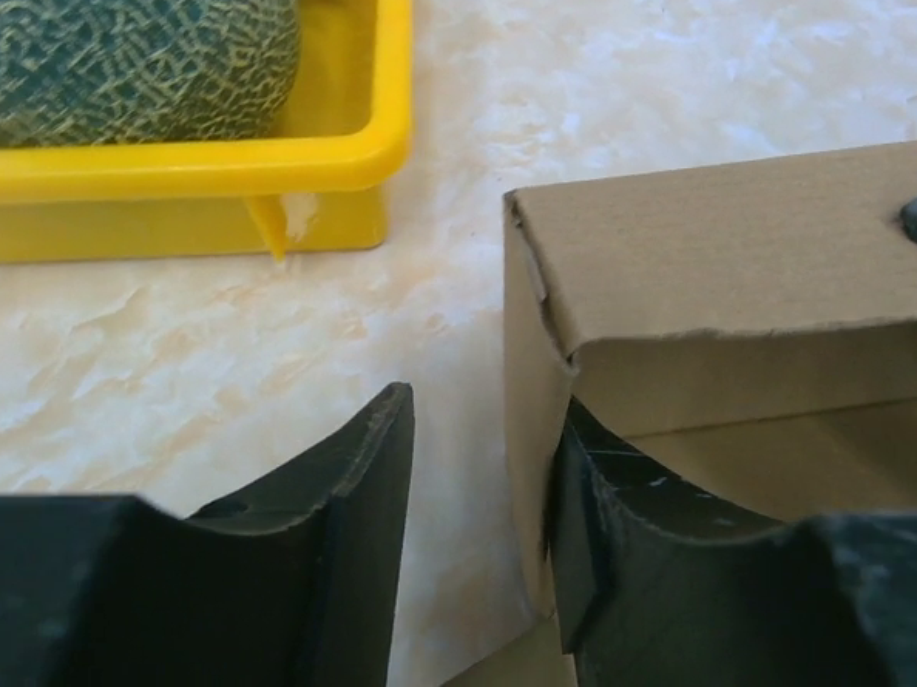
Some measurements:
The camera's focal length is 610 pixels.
The thin cardboard seen at column 744, row 315 doesn't move, so does the melon seen at column 102, row 45 have to travel farther from the camera or closer to the camera to get to it? Answer: Closer.
As the image shows it, is the thin cardboard seen at column 744, row 315 left or right of the melon seen at column 102, row 45? Answer: Right.
Vertically in the frame, which direction is the box seen at column 298, row 189 from the thin cardboard seen at column 744, row 315: down or up? Answer: Up.
Compared to the box seen at column 298, row 189, is the melon seen at column 102, row 45 more to the left or to the right in this photo? Answer: Left.
Considering only the image's vertical axis, to reach the box seen at column 298, row 189, which way does the melon seen at column 102, row 45 need to move? Answer: Down.
Using the thin cardboard seen at column 744, row 315 as the baseline, is the box seen at column 298, row 189 closer to the camera or farther from it? Answer: Farther.
